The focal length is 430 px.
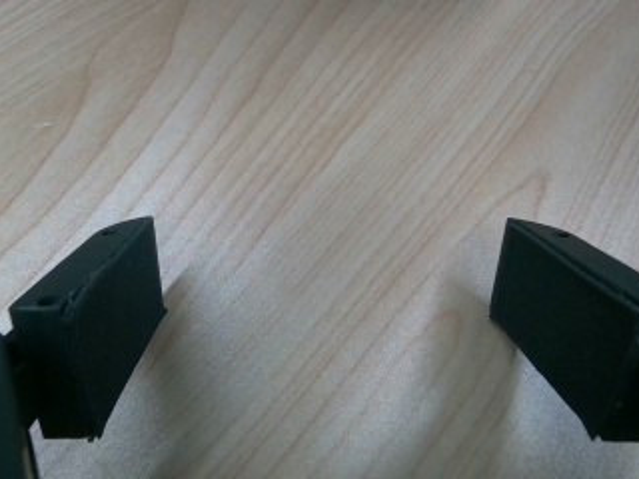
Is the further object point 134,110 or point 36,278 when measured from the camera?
point 134,110

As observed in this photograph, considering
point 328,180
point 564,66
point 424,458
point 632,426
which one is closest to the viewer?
point 632,426

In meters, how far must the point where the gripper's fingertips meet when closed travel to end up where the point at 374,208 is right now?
0.02

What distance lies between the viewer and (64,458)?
0.08m

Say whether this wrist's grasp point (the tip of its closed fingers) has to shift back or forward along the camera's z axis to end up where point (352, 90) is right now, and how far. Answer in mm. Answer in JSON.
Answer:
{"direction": "forward", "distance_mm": 21}

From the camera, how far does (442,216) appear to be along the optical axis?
11.6cm

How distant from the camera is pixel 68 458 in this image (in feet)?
0.27

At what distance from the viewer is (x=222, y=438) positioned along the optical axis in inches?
3.49

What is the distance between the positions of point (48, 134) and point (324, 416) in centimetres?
10.8

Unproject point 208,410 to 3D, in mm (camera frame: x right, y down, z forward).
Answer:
(-24, 37, 91)

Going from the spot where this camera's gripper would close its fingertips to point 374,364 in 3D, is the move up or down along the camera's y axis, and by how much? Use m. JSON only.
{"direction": "down", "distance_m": 0.021}

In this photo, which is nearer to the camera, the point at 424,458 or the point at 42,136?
the point at 424,458

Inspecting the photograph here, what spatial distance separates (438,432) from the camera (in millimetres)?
92

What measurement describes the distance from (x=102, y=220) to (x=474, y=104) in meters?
0.11

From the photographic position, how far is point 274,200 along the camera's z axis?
0.376 feet

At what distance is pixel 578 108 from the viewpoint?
0.14 meters

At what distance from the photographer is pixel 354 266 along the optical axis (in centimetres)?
10.8

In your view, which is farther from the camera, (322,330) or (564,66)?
(564,66)

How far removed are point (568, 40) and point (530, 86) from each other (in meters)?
0.03

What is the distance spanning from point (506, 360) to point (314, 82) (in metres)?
0.09

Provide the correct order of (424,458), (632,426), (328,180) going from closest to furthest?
(632,426) < (424,458) < (328,180)

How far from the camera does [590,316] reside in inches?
2.74

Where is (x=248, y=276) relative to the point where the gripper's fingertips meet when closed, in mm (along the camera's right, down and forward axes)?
(-20, 3, -8)

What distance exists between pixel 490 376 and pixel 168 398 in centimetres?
7.1

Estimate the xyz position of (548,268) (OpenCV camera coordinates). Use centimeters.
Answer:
(3.9, 0.5, 7.7)

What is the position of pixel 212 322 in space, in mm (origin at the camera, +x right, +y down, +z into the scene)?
(-25, 19, 99)
